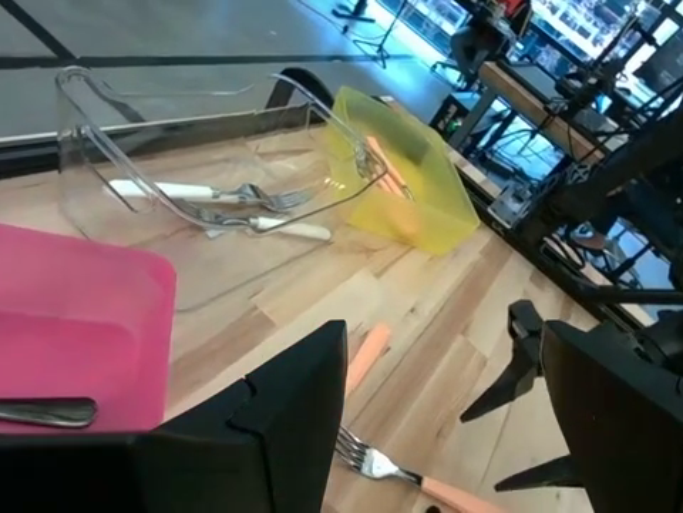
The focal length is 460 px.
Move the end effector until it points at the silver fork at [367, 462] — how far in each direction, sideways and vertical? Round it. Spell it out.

left four centimetres; down twenty-one centimetres

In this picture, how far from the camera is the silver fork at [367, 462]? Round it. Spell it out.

thirty-five centimetres

